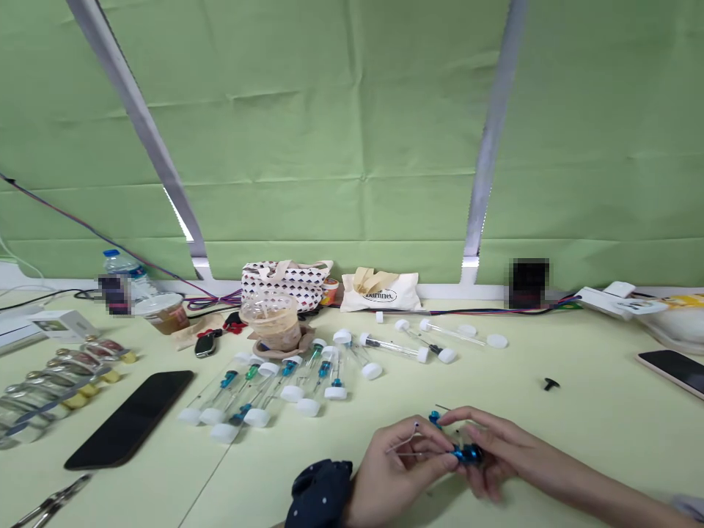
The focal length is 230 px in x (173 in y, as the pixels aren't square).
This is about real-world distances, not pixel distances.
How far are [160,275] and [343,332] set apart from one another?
27.42 inches

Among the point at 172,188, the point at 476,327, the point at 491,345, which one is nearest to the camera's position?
the point at 491,345

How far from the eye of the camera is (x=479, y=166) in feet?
1.600

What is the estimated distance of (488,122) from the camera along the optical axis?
0.436 m

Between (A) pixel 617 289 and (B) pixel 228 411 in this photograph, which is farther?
(A) pixel 617 289

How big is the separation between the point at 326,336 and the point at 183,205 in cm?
62.6

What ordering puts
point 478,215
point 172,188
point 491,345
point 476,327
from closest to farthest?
point 491,345 < point 476,327 < point 478,215 < point 172,188

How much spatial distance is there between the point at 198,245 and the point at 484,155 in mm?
851

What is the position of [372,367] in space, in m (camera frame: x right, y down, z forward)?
(0.037, 0.239, 0.402)

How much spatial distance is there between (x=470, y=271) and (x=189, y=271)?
2.658 feet

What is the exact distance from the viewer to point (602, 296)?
1.562 ft

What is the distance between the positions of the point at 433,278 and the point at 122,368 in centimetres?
72.5

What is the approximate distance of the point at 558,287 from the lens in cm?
52.6

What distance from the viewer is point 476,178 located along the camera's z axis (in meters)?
0.500

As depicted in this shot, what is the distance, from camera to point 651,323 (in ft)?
1.433

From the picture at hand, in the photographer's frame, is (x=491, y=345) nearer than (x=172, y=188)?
Yes

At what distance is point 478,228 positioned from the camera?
1.858 feet

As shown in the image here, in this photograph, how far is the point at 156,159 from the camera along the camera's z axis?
61.8cm

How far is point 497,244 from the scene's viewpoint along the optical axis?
528 mm

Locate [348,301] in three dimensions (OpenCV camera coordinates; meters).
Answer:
(-0.006, 0.131, 0.610)

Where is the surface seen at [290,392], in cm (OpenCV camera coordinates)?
(-9.6, 27.1, 37.4)

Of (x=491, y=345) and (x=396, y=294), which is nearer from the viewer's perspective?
(x=491, y=345)

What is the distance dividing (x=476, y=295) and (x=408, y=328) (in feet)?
0.729
